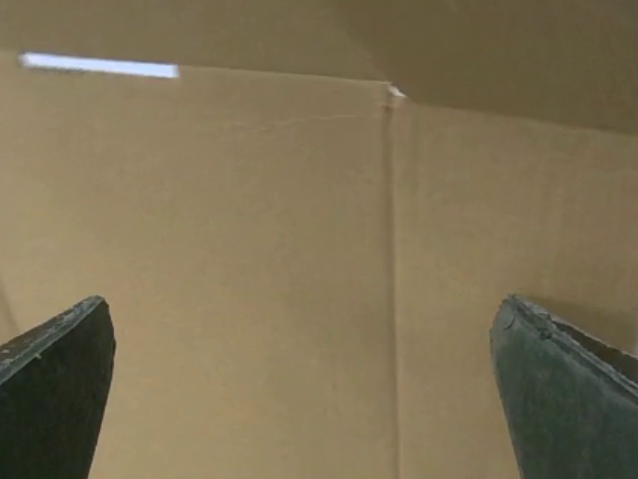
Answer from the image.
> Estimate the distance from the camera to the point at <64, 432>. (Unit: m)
Around 0.116 m.
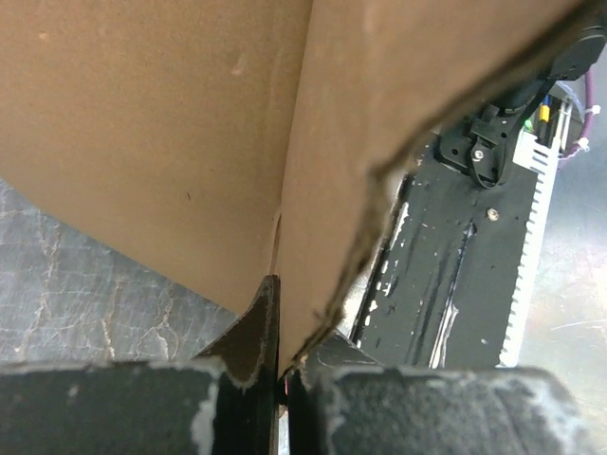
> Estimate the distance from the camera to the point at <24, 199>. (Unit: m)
Around 0.296 m.
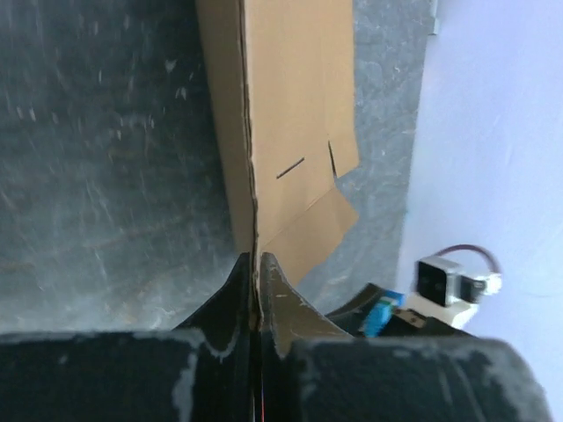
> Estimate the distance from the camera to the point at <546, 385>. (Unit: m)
Around 0.689 m.
